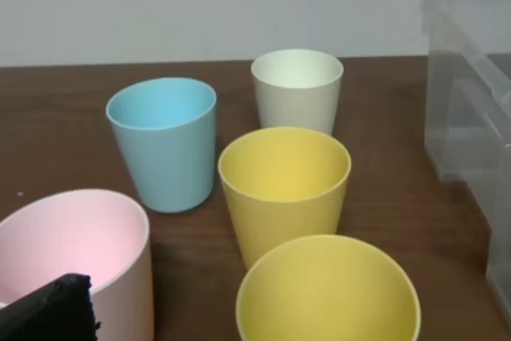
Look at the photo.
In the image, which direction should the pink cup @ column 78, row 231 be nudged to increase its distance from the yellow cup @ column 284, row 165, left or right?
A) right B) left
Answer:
B
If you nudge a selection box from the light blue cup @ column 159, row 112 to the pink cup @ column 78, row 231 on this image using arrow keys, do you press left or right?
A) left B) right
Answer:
A
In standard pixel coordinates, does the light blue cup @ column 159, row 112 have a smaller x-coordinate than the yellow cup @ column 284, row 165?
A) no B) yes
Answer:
B
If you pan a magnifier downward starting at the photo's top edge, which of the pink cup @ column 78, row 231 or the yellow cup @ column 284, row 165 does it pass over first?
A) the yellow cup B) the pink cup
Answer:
A
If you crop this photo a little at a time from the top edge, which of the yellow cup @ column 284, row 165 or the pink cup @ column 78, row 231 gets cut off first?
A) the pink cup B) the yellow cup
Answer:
B
